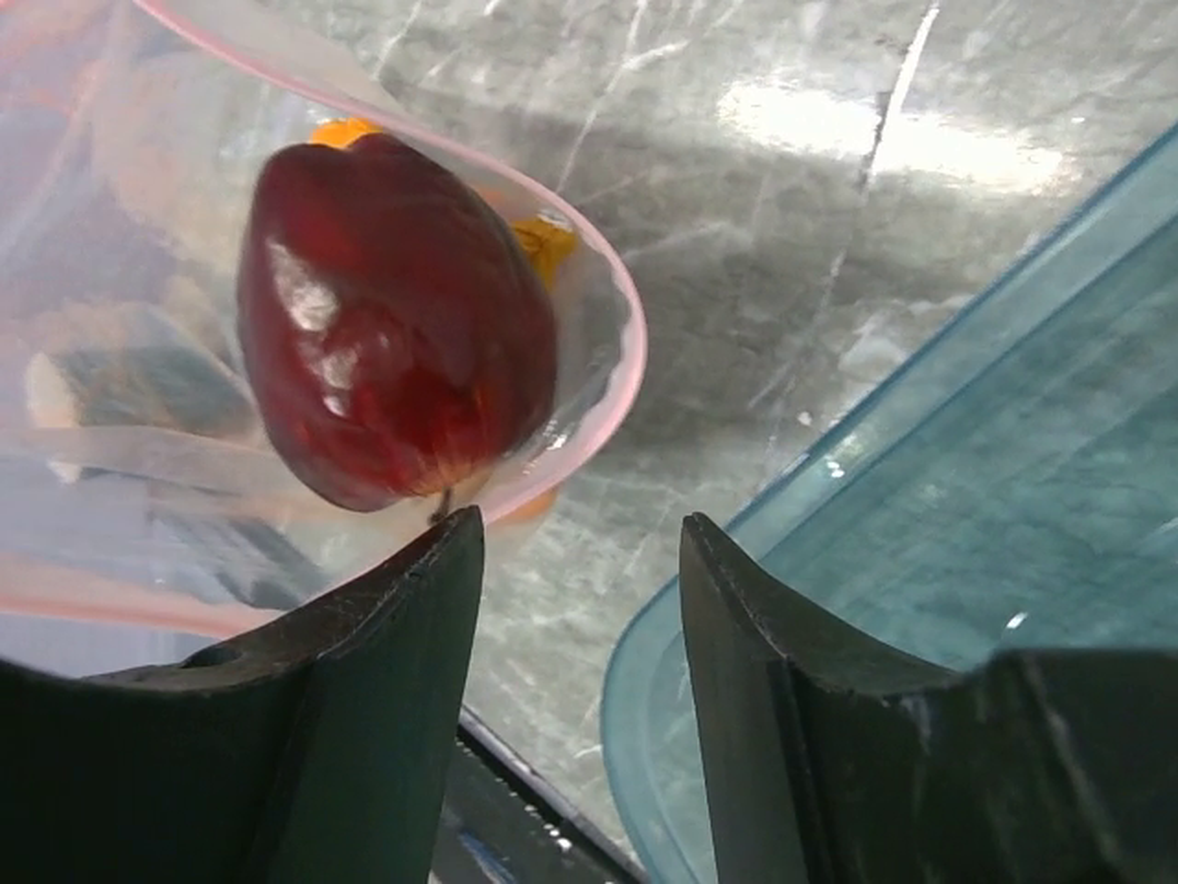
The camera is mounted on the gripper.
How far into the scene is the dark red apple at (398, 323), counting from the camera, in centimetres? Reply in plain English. The estimated depth of the dark red apple at (398, 323) from the camera is 14.5 cm.
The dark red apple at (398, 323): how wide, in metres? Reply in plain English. The dark red apple at (398, 323) is roughly 0.068 m across.
